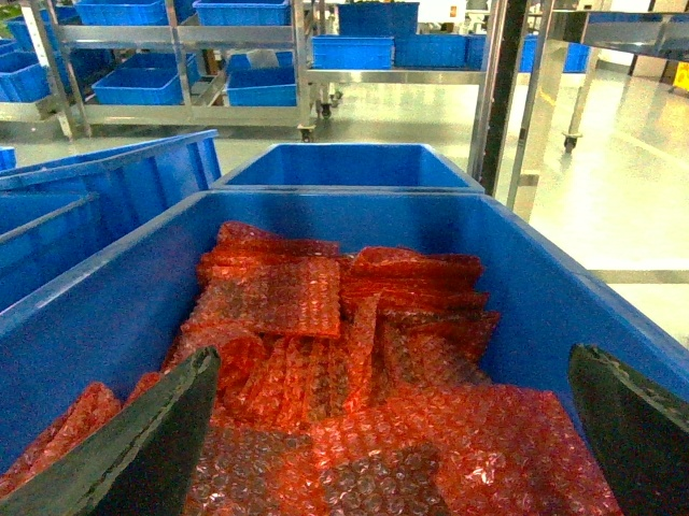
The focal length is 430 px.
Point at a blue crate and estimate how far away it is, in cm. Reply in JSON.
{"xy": [291, 166], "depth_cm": 97.5}
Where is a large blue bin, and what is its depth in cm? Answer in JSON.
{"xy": [101, 323], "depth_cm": 29.6}
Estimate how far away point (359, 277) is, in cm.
44.7
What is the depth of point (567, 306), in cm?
29.2
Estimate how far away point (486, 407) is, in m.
0.257
